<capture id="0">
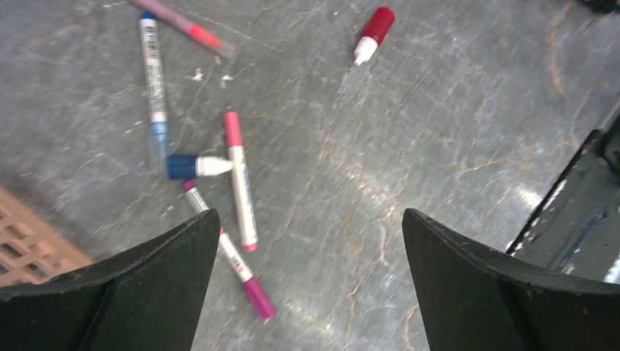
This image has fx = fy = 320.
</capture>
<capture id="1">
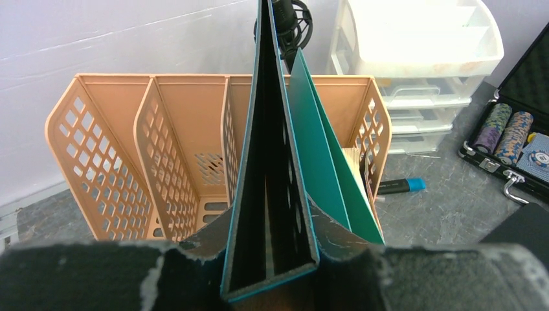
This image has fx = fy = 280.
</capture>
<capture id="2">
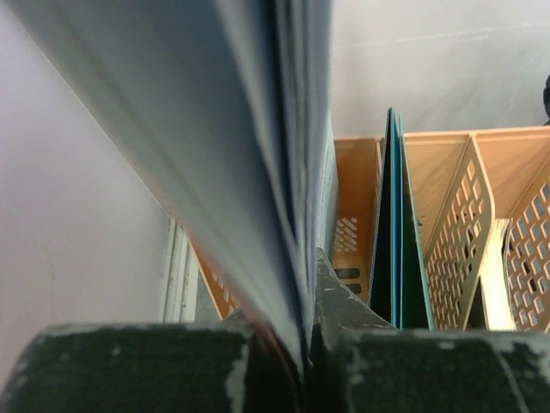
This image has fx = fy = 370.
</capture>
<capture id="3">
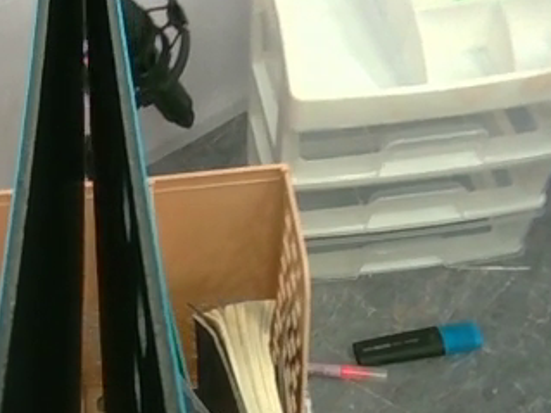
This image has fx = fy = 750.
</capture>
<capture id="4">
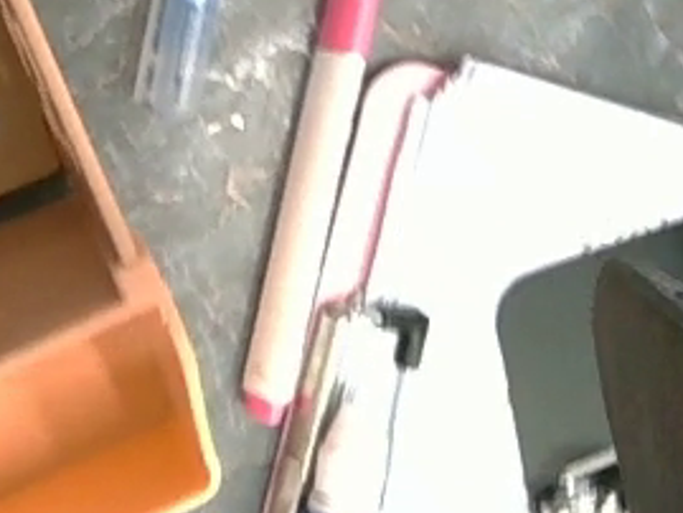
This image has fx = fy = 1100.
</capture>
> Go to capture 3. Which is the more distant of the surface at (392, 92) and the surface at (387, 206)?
surface at (387, 206)
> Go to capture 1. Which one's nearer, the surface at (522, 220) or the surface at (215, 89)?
surface at (215, 89)
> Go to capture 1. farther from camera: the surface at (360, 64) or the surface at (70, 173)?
surface at (360, 64)
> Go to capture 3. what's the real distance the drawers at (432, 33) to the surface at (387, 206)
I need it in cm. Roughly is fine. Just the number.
15
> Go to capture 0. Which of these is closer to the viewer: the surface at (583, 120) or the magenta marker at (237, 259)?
magenta marker at (237, 259)
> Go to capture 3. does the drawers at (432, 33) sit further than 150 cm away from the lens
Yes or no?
no
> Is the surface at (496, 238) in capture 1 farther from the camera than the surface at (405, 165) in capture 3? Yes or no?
no
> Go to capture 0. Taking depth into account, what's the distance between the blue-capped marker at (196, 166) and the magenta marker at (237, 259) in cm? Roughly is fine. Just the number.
9
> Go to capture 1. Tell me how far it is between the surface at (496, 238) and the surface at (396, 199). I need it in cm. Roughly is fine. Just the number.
17
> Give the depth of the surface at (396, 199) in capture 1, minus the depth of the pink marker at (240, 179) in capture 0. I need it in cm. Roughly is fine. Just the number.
26
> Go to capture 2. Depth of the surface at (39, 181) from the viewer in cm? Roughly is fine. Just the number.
39
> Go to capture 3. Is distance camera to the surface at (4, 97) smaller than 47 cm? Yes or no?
no
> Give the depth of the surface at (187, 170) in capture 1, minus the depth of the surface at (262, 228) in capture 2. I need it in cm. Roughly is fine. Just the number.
36
